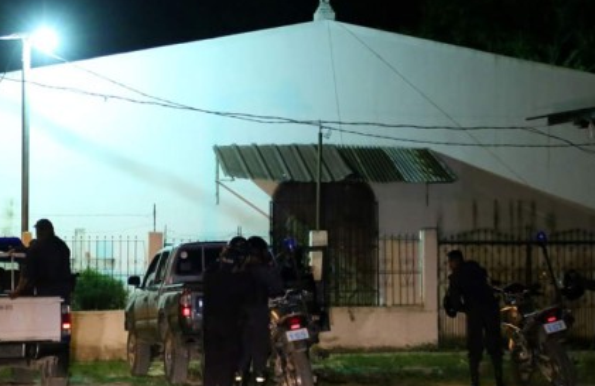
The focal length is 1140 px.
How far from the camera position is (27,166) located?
735 inches

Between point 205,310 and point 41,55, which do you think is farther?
point 41,55

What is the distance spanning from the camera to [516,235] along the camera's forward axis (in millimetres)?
21877

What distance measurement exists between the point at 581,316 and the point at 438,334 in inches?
127

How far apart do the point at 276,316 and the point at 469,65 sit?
447 inches

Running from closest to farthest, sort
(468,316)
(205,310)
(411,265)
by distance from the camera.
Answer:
(205,310)
(468,316)
(411,265)

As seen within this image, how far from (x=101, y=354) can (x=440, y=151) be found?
8.01 metres

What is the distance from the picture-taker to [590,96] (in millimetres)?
21788

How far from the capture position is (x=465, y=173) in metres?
21.7

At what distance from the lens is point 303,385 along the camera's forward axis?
11005 millimetres

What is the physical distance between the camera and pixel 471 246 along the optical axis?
20.6 metres

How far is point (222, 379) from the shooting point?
10.7 metres

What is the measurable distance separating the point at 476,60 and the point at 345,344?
22.4 feet

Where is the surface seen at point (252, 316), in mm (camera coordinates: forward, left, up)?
(11058, 440, -1195)

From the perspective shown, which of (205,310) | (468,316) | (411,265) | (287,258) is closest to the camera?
(205,310)

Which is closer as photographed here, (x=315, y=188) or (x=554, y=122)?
(x=554, y=122)

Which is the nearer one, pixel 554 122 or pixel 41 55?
pixel 554 122

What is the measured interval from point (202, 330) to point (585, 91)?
1308cm

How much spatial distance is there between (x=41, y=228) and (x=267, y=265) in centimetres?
267

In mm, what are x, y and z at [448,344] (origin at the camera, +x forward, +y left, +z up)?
(18201, -2404, -2405)

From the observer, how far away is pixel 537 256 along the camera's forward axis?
20384mm

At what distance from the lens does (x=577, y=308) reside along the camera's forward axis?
19.9 metres

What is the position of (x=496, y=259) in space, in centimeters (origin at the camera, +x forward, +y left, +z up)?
(2061, -359, -120)
